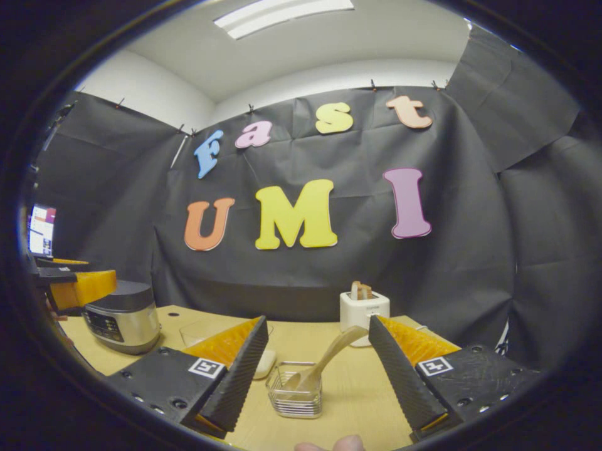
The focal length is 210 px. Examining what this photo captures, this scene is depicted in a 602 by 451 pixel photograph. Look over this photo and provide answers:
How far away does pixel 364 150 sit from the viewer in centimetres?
80.9

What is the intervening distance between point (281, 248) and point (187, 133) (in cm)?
140.8

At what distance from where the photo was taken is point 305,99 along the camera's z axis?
104.5 cm

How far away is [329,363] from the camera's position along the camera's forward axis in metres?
0.384

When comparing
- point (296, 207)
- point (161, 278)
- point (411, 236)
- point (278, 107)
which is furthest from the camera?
point (278, 107)

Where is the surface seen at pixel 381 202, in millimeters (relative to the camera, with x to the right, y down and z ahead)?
(303, -100, 709)

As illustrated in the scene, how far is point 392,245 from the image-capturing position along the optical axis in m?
0.671

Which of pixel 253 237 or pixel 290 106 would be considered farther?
pixel 290 106

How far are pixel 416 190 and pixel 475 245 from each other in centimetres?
34.8

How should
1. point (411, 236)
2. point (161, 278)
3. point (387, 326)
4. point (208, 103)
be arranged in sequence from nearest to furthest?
point (387, 326) < point (411, 236) < point (161, 278) < point (208, 103)

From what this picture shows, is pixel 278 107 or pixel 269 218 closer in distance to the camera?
pixel 269 218

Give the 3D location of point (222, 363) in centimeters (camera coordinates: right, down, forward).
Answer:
(-4.4, 8.1, 7.4)

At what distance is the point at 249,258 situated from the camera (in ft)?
2.770

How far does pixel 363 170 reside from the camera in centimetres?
78.3

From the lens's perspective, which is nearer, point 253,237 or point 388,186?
point 388,186

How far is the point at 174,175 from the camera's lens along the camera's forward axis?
116.9 centimetres

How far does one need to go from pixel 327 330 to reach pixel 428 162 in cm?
86.4

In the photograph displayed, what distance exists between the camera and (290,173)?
0.896m

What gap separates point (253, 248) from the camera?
2.793 feet

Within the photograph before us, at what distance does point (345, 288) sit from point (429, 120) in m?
1.011

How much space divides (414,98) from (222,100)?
2576mm

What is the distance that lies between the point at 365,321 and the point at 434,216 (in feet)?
1.647

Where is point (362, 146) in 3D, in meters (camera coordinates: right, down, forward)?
(0.275, -0.412, 0.819)
